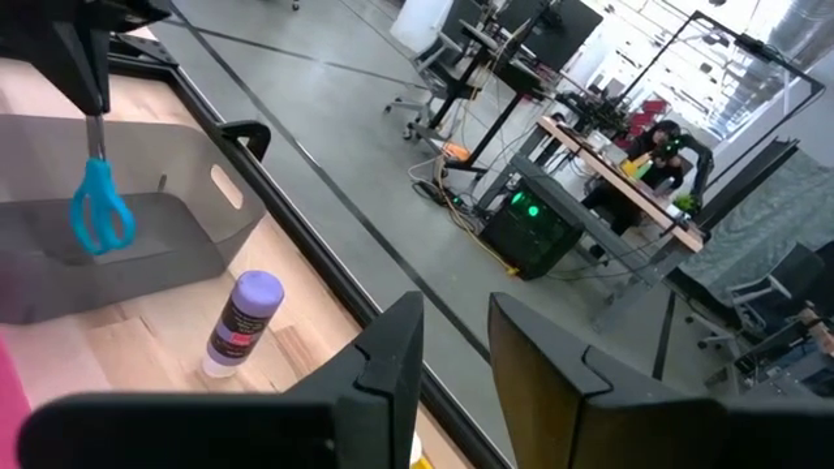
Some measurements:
- When adding a border on one side to centre the blue scissors, which side is left without a border, right or left? Return JSON.
- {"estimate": "right"}
- Would turning the camera to the right make the purple bottle at column 256, row 297 drift toward the edge of the frame? Return JSON.
- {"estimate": "yes"}
- Were the white cap at column 215, row 370 moved across to the gripper's other side, would it appear right of the gripper in the image? Return JSON.
- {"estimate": "yes"}
- Scanning the photo bottom row first and moving up, which gets encountered earlier, the blue scissors or the purple bottle at column 256, row 297? Return JSON.
- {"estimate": "the purple bottle"}
- If the blue scissors and the purple bottle at column 256, row 297 got mixed up and traded places, where would the blue scissors sit relative to the purple bottle at column 256, row 297 afterward, right or left? Return JSON.
- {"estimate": "right"}
